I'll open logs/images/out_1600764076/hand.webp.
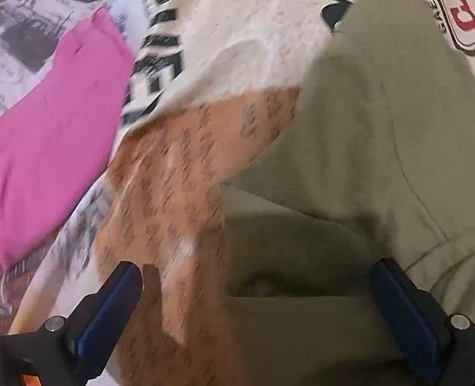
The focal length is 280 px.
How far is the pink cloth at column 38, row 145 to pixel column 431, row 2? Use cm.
Roughly 32.1 centimetres
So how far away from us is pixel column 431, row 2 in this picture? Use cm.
Roughly 12.8 centimetres
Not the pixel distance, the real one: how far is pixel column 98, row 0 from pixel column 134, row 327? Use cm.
Roughly 32.2 centimetres
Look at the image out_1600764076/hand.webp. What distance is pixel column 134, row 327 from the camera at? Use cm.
Roughly 11.8 centimetres
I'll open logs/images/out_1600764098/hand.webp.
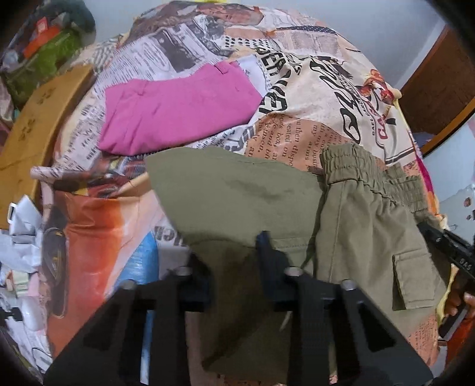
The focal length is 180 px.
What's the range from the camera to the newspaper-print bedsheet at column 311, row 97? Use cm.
Roughly 22.1 centimetres
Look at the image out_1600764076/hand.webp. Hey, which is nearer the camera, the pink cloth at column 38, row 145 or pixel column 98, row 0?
The pink cloth at column 38, row 145
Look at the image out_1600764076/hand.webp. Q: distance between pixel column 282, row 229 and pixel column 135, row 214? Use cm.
Roughly 6.9 centimetres
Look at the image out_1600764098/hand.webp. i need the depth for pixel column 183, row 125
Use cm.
Roughly 22.8 centimetres
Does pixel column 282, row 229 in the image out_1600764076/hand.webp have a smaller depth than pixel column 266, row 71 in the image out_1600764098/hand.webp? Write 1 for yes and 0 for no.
1
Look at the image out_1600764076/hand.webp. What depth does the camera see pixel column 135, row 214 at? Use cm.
Roughly 12.7 centimetres
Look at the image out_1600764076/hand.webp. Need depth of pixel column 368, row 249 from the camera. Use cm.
Roughly 10.3 centimetres
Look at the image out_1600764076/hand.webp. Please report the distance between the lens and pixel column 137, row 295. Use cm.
Roughly 10.1 centimetres
